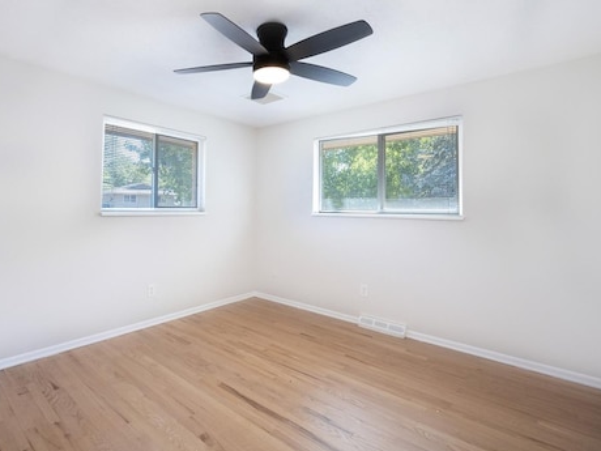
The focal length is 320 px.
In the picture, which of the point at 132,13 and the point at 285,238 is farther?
the point at 285,238

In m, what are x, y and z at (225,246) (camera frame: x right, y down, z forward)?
(-1.05, 0.27, 4.28)

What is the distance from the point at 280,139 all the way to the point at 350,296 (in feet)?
7.43

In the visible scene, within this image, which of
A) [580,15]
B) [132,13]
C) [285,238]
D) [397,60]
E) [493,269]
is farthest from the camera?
[285,238]

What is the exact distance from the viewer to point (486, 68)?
9.40 feet

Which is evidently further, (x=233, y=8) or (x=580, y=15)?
(x=580, y=15)

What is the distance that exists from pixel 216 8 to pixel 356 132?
2.33 meters

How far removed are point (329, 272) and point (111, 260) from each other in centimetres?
246

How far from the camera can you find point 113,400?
81.1 inches

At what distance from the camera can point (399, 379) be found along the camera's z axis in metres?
2.67

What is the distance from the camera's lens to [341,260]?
3963 mm

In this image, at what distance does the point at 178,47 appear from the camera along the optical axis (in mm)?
2219

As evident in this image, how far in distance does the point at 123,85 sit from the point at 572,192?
13.2 ft

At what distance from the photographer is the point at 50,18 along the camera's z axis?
179cm

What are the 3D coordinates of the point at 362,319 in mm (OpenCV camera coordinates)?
(642, 1026, 3763)

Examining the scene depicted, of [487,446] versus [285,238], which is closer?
[487,446]

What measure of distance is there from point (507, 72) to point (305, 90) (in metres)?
1.74

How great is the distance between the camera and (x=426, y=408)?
90.9 inches

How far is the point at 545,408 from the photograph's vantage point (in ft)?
7.97

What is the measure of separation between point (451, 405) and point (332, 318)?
69.1 inches

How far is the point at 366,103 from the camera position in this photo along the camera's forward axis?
369cm

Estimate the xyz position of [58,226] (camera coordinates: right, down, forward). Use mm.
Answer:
(-2165, 13, 2589)

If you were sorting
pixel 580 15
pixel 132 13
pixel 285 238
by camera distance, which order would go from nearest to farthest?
pixel 132 13
pixel 580 15
pixel 285 238
